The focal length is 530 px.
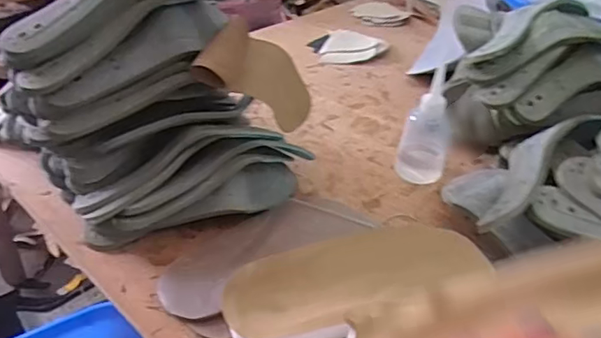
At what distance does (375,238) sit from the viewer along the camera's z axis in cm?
52.8

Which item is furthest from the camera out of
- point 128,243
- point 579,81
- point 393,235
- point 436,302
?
point 579,81

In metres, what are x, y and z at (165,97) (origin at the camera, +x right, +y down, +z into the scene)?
(-0.149, -0.079, 0.584)

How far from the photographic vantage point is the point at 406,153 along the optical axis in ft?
2.330

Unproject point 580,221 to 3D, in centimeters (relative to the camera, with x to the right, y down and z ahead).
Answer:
(27.0, 5.1, 51.0)

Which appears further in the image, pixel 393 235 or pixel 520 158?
pixel 520 158

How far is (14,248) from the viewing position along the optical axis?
141.1cm

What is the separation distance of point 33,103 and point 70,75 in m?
0.053

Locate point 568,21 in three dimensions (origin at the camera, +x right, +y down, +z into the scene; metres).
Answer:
(0.352, -0.194, 0.695)

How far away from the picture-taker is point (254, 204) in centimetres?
61.2

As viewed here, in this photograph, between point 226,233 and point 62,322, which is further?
point 62,322

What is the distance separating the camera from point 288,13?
5.573ft

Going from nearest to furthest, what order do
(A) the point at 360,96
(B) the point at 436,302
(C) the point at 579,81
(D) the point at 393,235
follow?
(B) the point at 436,302 → (D) the point at 393,235 → (C) the point at 579,81 → (A) the point at 360,96

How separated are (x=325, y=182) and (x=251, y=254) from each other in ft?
0.558

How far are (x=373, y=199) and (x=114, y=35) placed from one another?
0.365 metres

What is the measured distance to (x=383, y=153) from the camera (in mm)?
778

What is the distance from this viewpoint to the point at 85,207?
1.869 ft

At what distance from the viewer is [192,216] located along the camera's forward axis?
60.7cm

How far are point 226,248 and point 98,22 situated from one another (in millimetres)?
275

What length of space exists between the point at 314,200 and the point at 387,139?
20.4 centimetres

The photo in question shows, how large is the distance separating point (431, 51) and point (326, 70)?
217 millimetres

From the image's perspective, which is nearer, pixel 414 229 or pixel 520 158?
pixel 414 229

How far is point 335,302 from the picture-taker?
1.562ft
